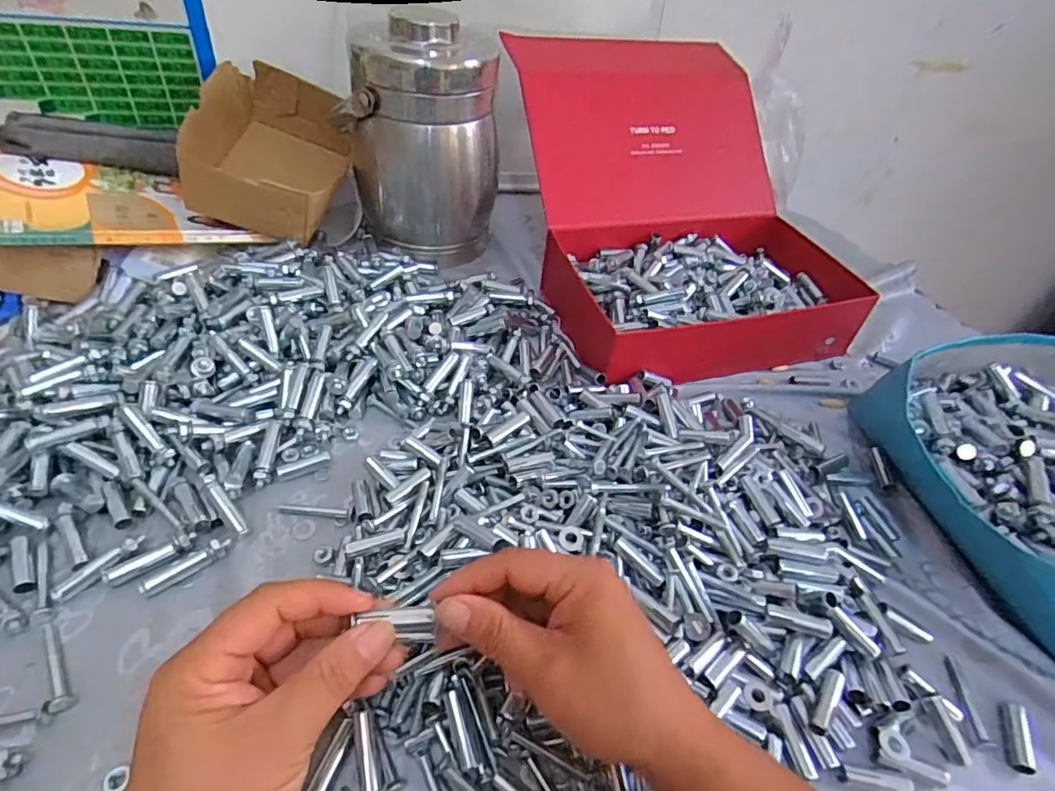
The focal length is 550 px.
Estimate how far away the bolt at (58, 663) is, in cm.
31.7
